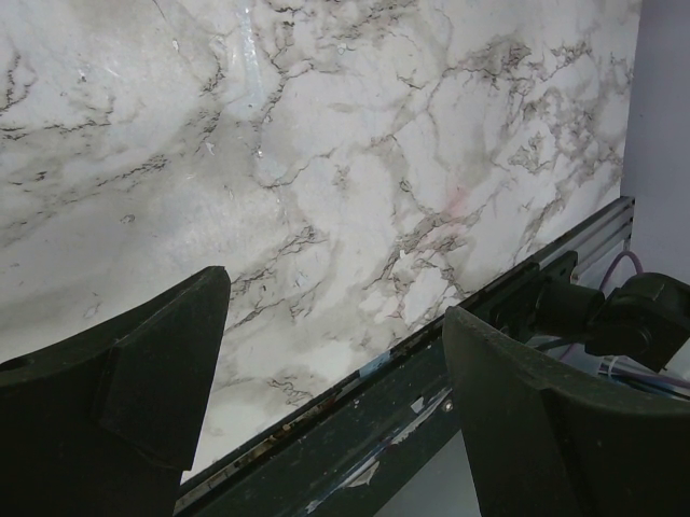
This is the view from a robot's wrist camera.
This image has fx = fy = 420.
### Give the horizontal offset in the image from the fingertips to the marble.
Right 20 millimeters.

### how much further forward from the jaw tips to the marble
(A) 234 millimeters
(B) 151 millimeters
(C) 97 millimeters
B

